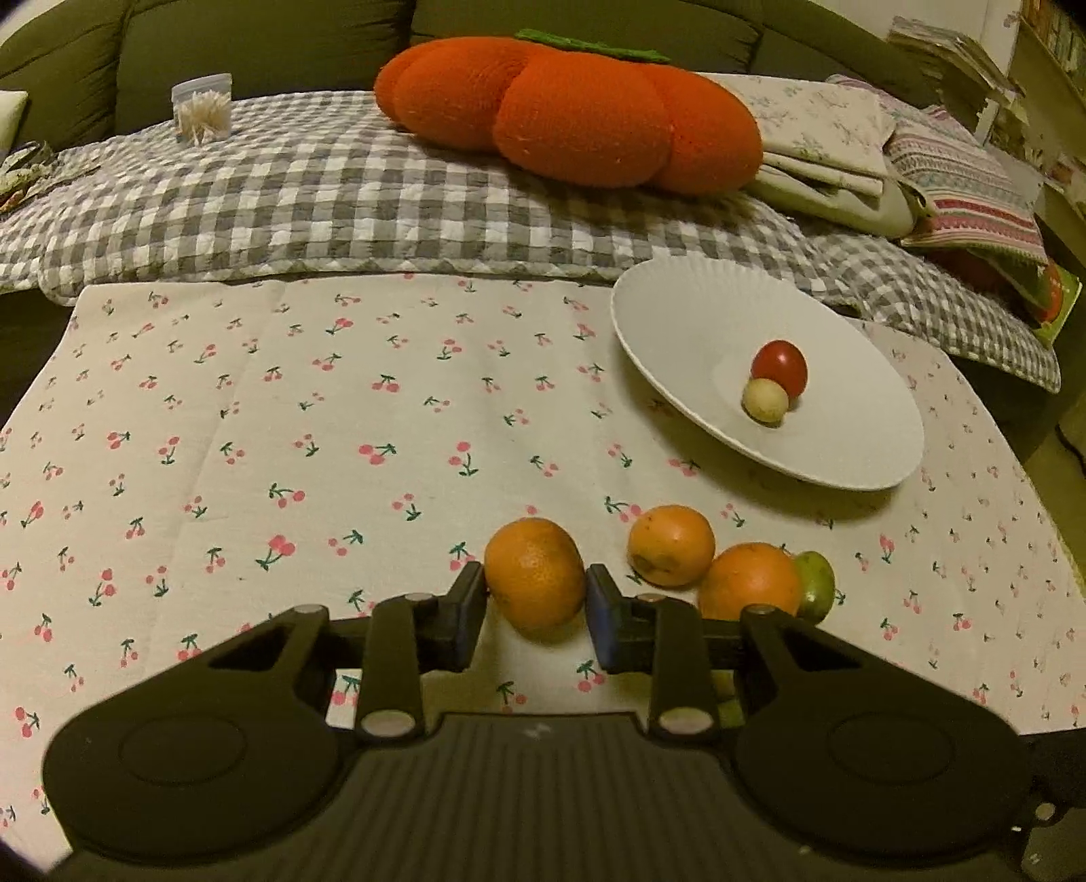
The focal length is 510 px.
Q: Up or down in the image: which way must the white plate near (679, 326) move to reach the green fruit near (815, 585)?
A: Down.
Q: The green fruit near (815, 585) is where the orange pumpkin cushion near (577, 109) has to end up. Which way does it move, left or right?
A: Right.
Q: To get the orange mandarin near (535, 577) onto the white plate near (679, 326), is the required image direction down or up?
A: Up.
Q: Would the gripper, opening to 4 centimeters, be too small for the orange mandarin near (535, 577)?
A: No.
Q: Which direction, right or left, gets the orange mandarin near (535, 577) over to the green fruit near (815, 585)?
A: Right.
